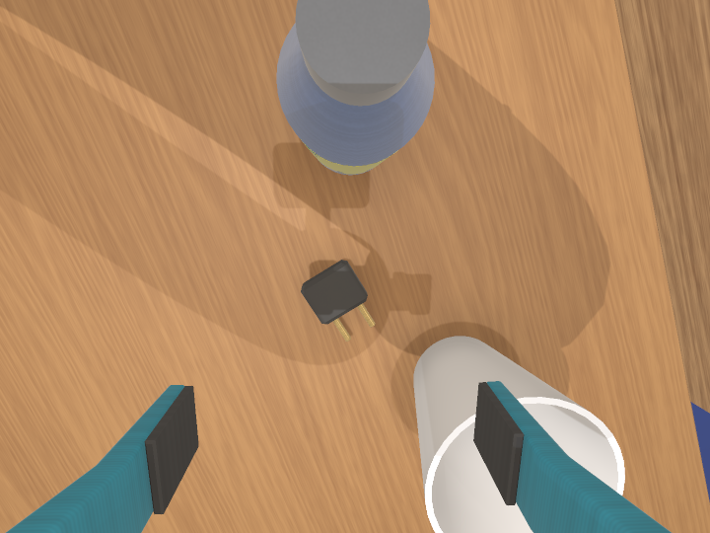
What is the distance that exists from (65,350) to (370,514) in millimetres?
250

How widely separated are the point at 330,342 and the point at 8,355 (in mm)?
220

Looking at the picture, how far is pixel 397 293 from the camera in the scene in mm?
264

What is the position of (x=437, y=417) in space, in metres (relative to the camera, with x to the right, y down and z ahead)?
(0.040, 0.073, 0.189)

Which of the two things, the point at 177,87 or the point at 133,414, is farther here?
the point at 133,414

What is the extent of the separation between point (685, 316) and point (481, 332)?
0.623 metres

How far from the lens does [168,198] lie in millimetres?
247

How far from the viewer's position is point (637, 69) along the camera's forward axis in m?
0.592

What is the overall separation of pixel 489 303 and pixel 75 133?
287 millimetres

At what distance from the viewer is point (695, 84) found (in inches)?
20.14

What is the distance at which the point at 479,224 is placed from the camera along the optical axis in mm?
256

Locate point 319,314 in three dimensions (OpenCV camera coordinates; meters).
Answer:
(-0.022, 0.031, 0.249)

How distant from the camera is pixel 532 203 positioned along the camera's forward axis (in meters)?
0.255

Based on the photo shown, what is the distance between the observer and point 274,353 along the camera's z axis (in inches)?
10.62

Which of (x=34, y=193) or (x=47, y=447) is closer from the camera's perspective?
(x=34, y=193)

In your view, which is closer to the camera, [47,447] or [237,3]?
[237,3]

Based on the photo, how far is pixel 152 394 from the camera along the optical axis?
0.273 metres

